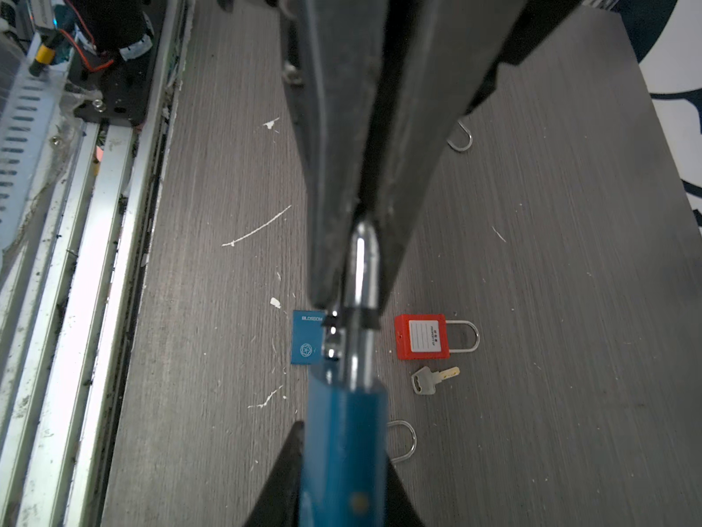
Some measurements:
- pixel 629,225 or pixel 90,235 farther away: pixel 629,225
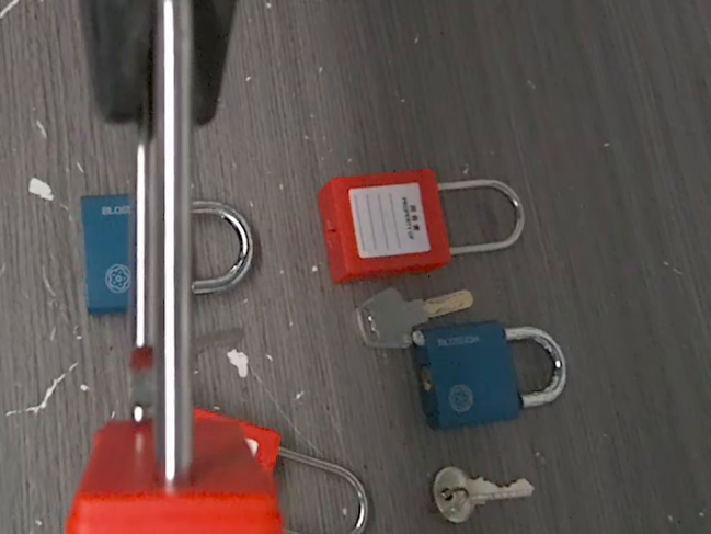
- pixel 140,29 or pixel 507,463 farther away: pixel 507,463
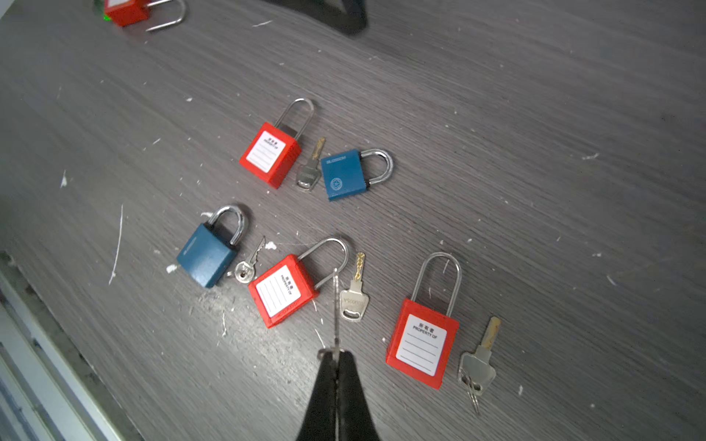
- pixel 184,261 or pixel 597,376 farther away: pixel 184,261
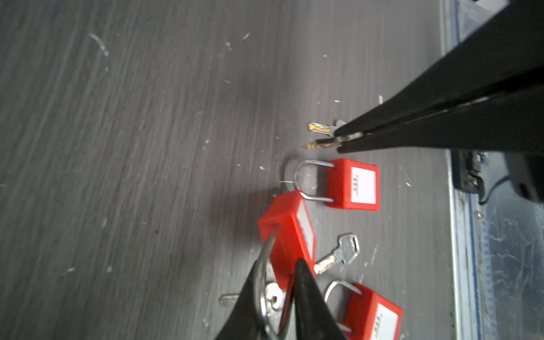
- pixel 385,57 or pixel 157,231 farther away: pixel 385,57
